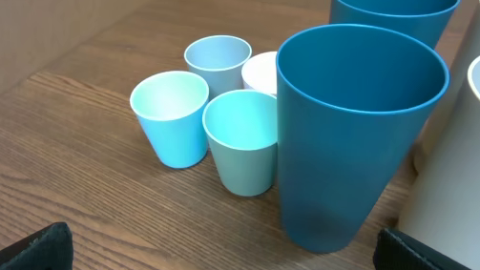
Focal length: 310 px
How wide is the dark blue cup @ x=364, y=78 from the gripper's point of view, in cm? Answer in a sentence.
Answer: A gripper closing on the dark blue cup @ x=364, y=78 needs an opening of about 8.1 centimetres.
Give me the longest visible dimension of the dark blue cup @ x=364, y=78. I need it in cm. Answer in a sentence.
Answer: The span of the dark blue cup @ x=364, y=78 along its longest direction is 14.4 centimetres.
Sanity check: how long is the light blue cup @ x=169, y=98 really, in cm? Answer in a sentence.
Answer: At full length, the light blue cup @ x=169, y=98 measures close to 10.1 centimetres.
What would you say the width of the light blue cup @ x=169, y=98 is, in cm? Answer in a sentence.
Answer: The estimated width of the light blue cup @ x=169, y=98 is 6.6 centimetres.
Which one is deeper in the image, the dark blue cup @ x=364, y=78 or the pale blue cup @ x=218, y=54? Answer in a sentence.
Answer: Measured from the camera, the farther of the pale blue cup @ x=218, y=54 and the dark blue cup @ x=364, y=78 is the pale blue cup.
